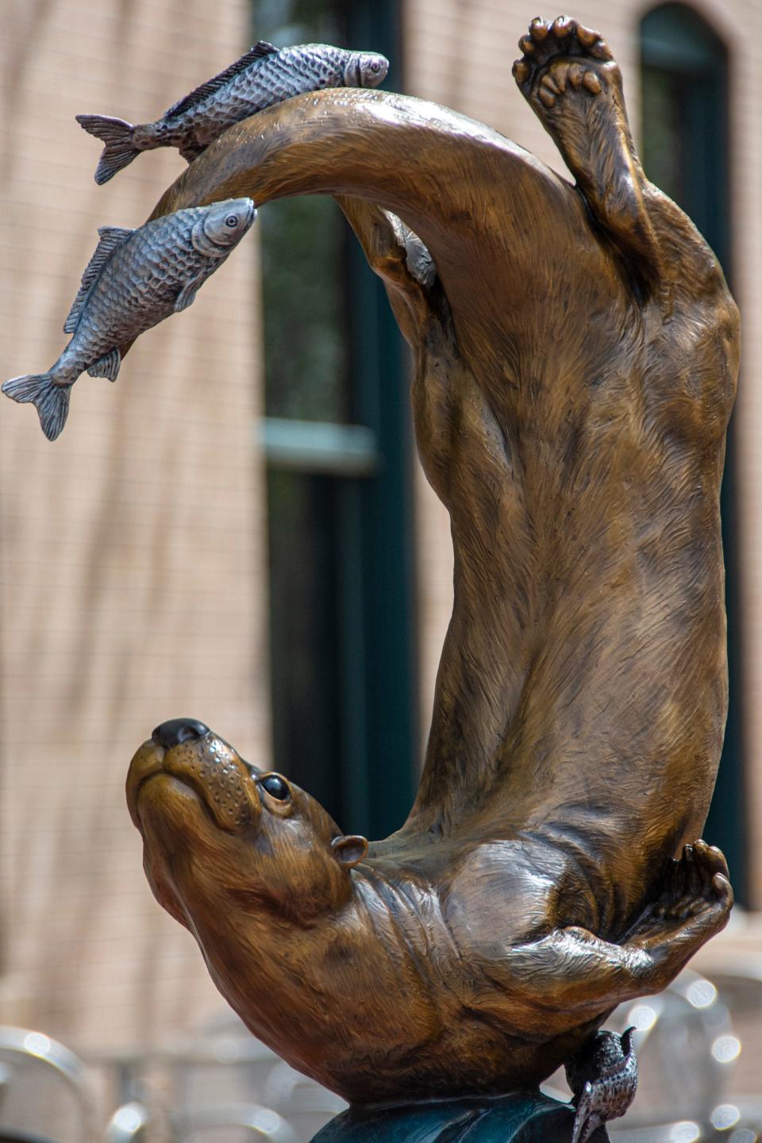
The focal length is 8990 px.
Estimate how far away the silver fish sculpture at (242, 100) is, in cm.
562.5
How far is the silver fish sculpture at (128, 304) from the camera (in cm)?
552.7
